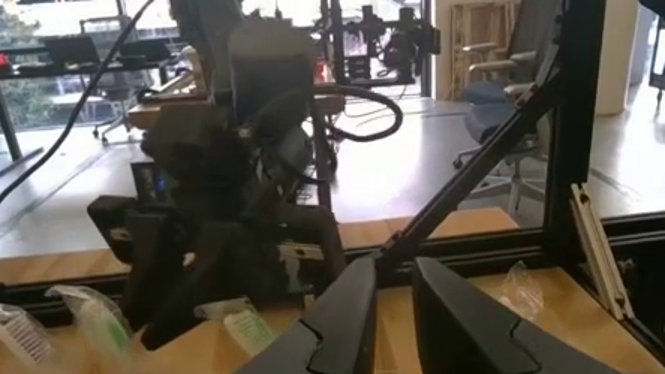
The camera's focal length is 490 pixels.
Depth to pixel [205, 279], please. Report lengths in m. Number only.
0.282
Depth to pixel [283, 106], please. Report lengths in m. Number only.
0.336
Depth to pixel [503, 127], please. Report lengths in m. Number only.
0.523
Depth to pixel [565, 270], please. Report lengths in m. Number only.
0.566
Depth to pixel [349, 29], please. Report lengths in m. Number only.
2.366
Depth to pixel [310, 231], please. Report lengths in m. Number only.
0.285
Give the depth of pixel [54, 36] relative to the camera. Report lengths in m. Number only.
3.660
